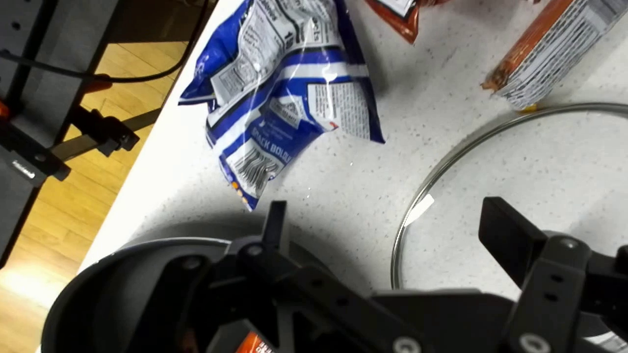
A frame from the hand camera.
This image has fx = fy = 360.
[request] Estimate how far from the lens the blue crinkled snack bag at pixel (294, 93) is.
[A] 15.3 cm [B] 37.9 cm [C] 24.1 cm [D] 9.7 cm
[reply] [C]
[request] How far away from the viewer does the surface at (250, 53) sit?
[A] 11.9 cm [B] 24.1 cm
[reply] [B]
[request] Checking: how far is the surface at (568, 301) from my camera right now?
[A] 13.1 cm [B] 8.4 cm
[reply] [B]
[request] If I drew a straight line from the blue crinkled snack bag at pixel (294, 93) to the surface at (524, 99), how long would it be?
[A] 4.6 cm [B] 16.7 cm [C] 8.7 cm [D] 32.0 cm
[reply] [B]
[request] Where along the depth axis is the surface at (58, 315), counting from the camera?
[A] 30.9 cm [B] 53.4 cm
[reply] [A]
